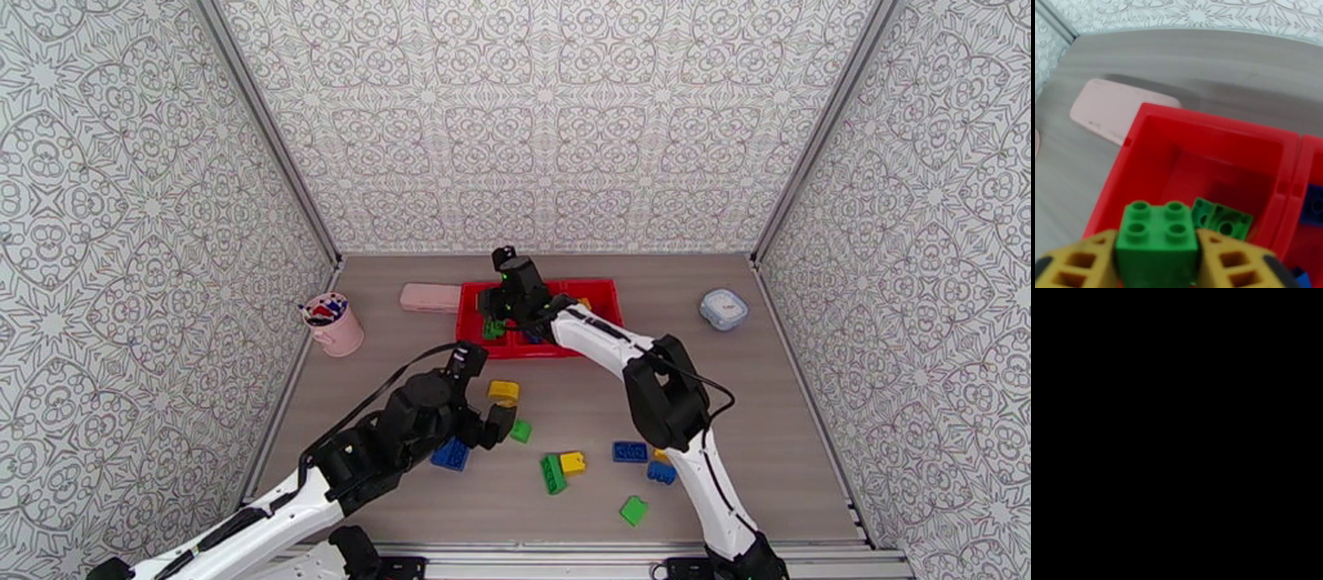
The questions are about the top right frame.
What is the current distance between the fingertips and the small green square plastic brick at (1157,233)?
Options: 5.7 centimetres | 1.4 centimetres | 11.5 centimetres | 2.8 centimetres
1.4 centimetres
